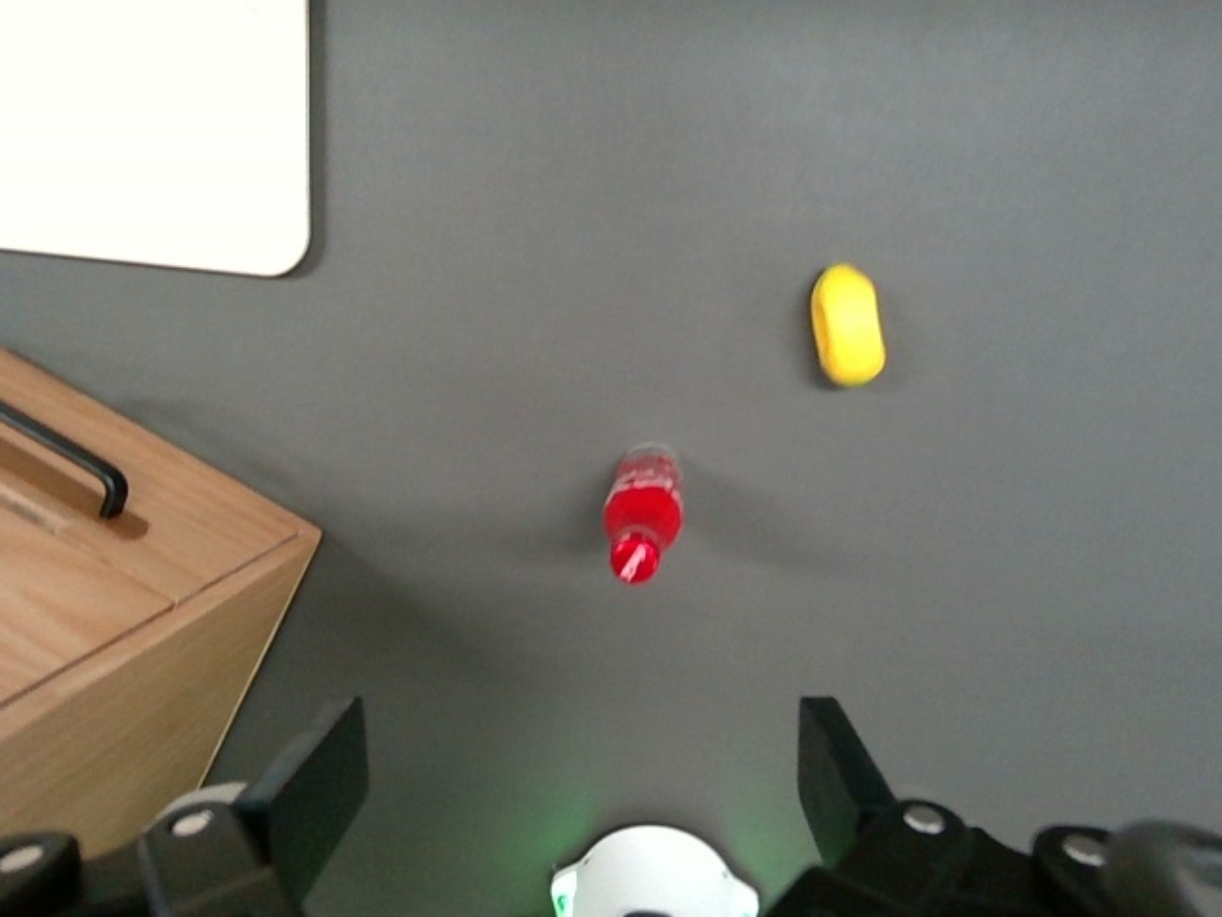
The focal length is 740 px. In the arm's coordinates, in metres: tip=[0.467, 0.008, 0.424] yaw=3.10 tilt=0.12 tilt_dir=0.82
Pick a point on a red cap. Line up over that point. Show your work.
Red cap: at (634, 554)
Where the gripper would land: (651, 407)
Gap right in the picture ≈ -0.003 m
Gap up in the picture ≈ -0.054 m
Picture right, in the arm's axes = (cos(yaw), sin(yaw)) = (cos(3.10), sin(3.10)) = (-0.999, 0.042)
Picture up, in the arm's axes = (-sin(yaw), cos(yaw)) = (-0.042, -0.999)
Move = gap right · picture right + gap up · picture up = -0.003 · (-0.999, 0.042) + (-0.054) · (-0.042, -0.999) = (0.005, 0.054) m
New position = tip + move = (0.467, 0.008) + (0.005, 0.054) = (0.472, 0.062) m
Distance to move = √(0.005² + 0.054²) = 0.054 m
Lined up before moving (within 0.02 m)? 0.054 ≥ 0.02, so no
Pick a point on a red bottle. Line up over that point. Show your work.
Red bottle: at (642, 514)
Where the gripper would land: (651, 407)
Gap right in the picture ≈ -0.001 m
Gap up in the picture ≈ -0.045 m
Picture right, in the arm's axes = (cos(yaw), sin(yaw)) = (cos(3.10), sin(3.10)) = (-0.999, 0.042)
Picture up, in the arm's axes = (-sin(yaw), cos(yaw)) = (-0.042, -0.999)
Move = gap right · picture right + gap up · picture up = -0.001 · (-0.999, 0.042) + (-0.045) · (-0.042, -0.999) = (0.003, 0.045) m
New position = tip + move = (0.467, 0.008) + (0.003, 0.045) = (0.470, 0.053) m
Distance to move = √(0.003² + 0.045²) = 0.045 m
Lined up before moving (within 0.02 m)? 0.045 ≥ 0.02, so no
